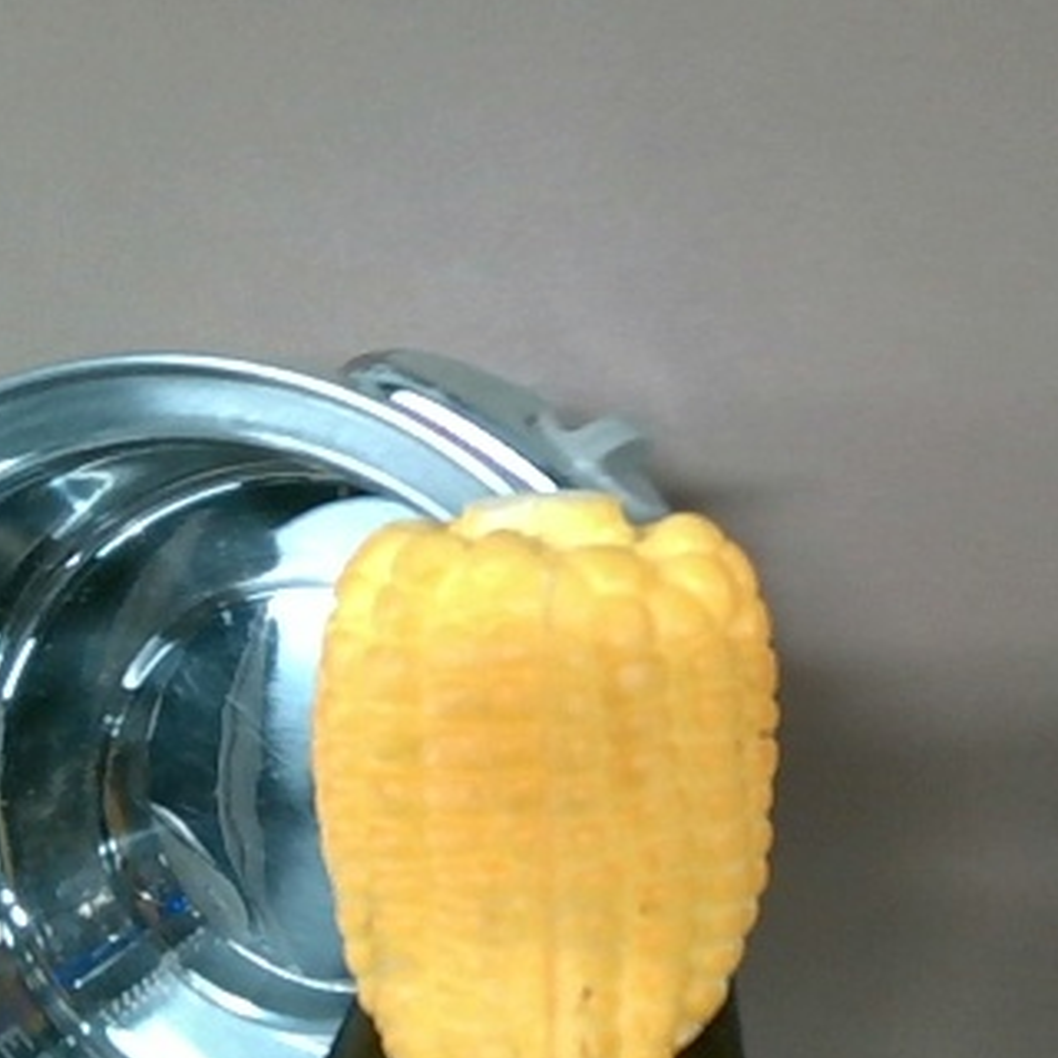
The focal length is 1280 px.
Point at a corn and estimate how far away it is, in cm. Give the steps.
Location: (543, 788)
Edge pixels: (338, 920), (755, 920)
Apparent size = 755 - 338 = 417 px
Actual size ~ 4.1 cm
Distance from the camera = focal length * actual size / apparent size = 1280 * 4.1 / 417 = 12.6 cm
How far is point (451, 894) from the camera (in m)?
0.120
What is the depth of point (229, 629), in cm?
36.0
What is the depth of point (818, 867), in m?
0.395
